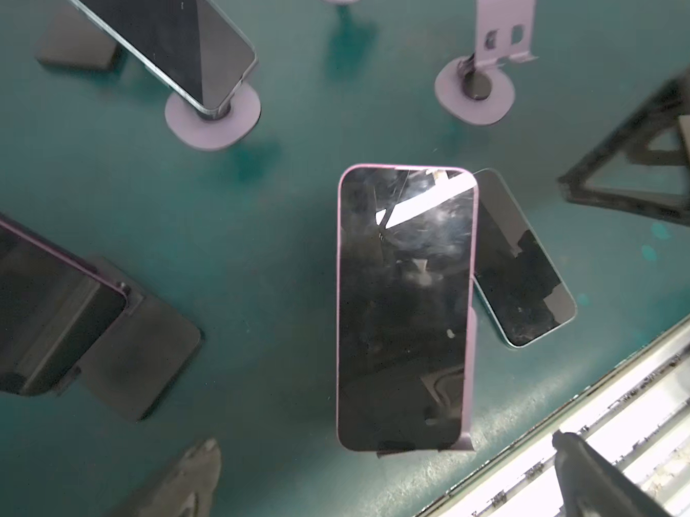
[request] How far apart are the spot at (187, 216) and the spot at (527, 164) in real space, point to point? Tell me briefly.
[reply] Straight-line distance, the spot at (187, 216) to the spot at (527, 164): 32.3 cm.
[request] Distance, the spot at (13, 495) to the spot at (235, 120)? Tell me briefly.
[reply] Straight-line distance, the spot at (13, 495) to the spot at (235, 120): 30.5 cm.
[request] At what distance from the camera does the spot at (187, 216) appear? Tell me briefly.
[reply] Along the camera's viewing axis, the spot at (187, 216) is 31.5 cm out.
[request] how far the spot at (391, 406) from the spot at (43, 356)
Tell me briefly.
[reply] Straight-line distance, the spot at (391, 406) to the spot at (43, 356): 20.4 cm.
